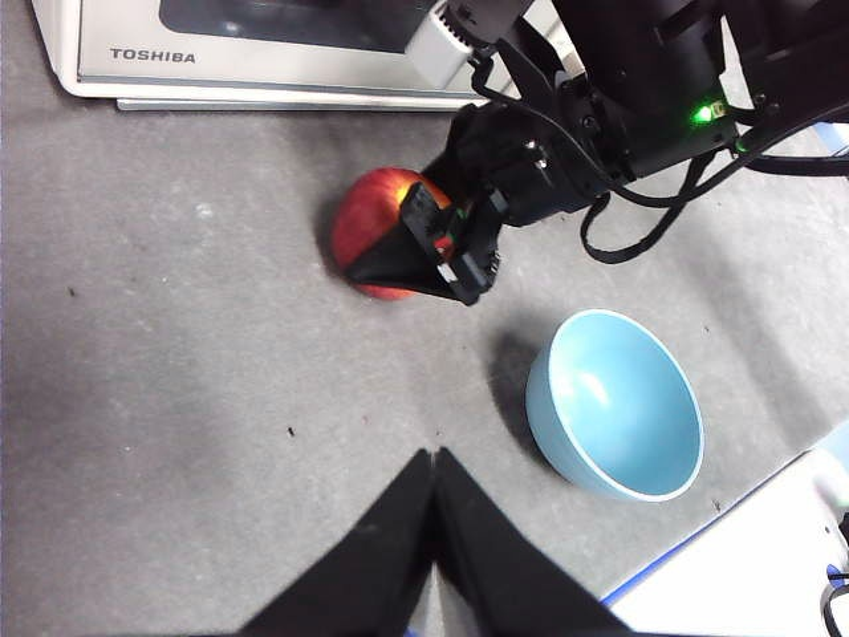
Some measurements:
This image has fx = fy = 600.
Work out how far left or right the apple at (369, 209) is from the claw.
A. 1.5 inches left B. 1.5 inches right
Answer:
A. 1.5 inches left
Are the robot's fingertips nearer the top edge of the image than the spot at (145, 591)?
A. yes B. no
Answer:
A. yes
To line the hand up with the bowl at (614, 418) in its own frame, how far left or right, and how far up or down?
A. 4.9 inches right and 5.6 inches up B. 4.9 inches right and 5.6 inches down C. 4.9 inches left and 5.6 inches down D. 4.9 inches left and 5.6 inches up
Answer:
B. 4.9 inches right and 5.6 inches down
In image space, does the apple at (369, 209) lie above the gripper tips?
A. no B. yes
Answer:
B. yes
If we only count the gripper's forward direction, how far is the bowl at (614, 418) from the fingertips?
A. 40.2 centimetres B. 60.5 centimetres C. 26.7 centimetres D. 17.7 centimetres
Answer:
C. 26.7 centimetres
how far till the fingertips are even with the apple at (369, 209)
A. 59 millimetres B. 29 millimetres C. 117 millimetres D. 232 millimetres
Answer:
D. 232 millimetres
